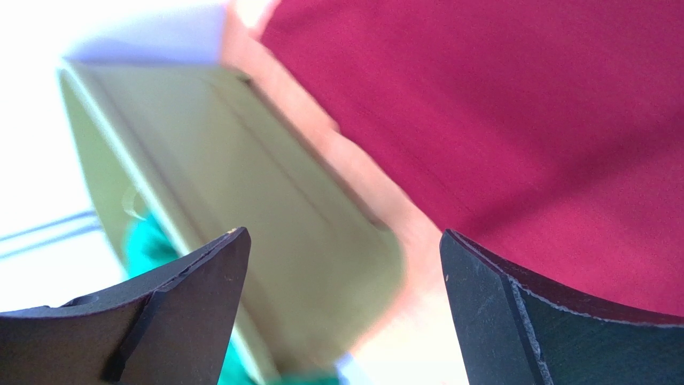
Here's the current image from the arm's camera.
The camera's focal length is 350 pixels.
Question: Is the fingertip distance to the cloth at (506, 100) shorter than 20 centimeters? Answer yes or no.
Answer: Yes.

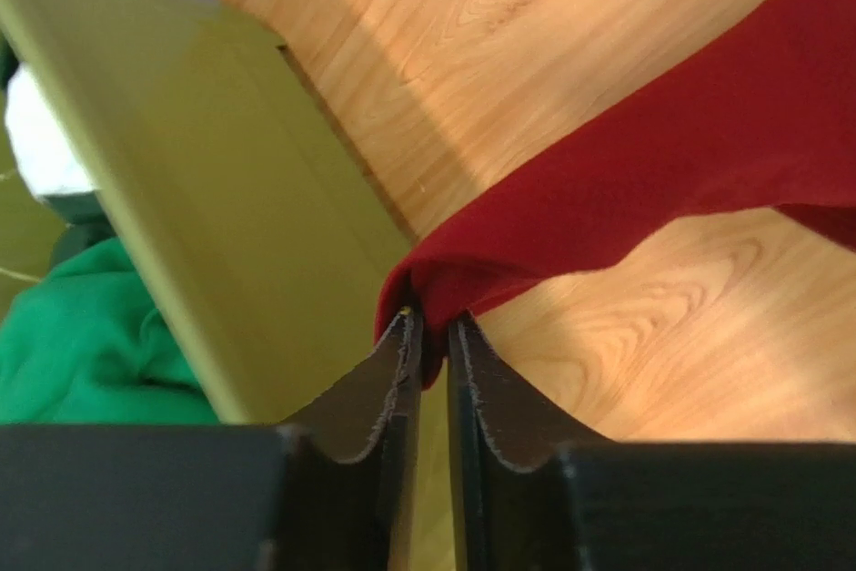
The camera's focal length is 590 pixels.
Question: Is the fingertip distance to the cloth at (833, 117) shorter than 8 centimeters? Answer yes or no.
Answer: No.

